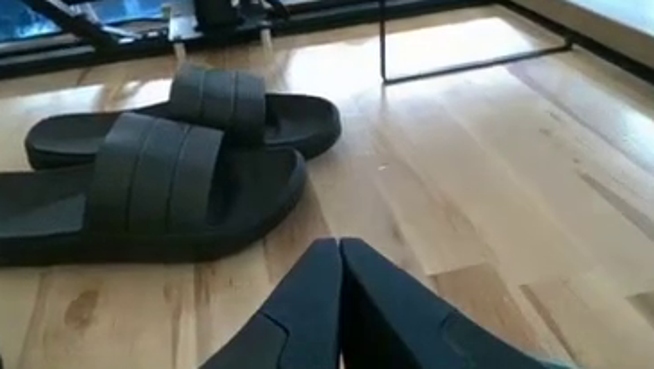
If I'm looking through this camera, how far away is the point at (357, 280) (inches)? Its depth is about 3.4 in.
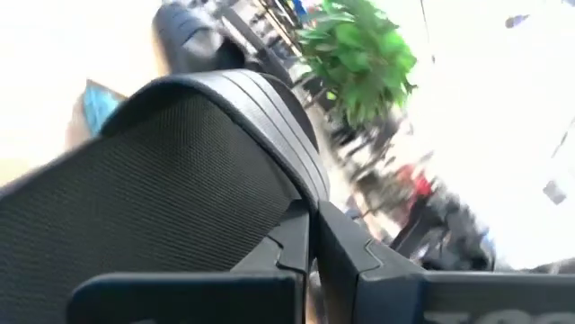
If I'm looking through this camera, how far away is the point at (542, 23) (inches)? Its depth is about 118.4 in.
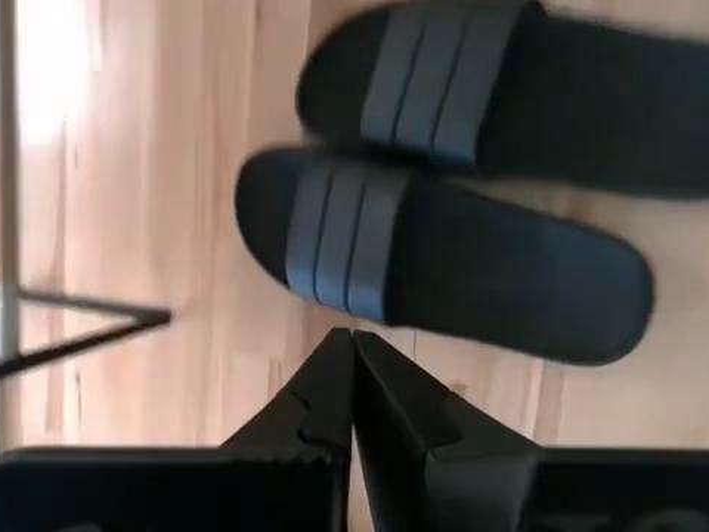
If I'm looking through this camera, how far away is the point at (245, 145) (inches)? Its depth is about 14.1 in.
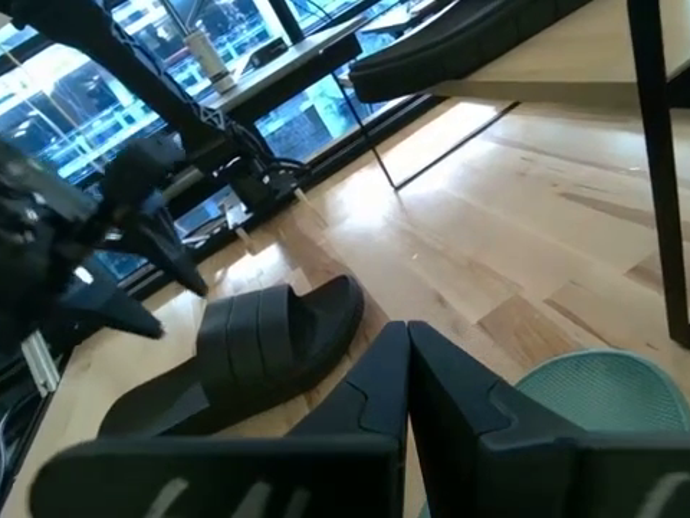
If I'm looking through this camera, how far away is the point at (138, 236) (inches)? Its depth is about 13.7 in.
